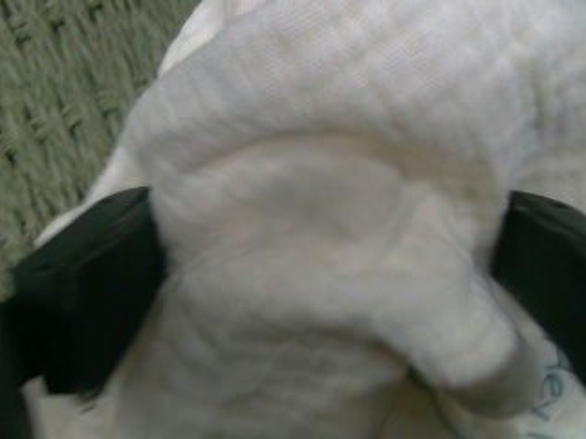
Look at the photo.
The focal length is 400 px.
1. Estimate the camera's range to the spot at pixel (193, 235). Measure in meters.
0.092 meters
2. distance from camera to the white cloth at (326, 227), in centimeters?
9.0 centimeters
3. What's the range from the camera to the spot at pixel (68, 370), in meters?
0.065 meters
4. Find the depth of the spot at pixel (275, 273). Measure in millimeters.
89 millimeters
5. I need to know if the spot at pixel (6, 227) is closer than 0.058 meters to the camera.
nope
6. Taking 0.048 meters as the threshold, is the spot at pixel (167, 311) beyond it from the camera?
yep
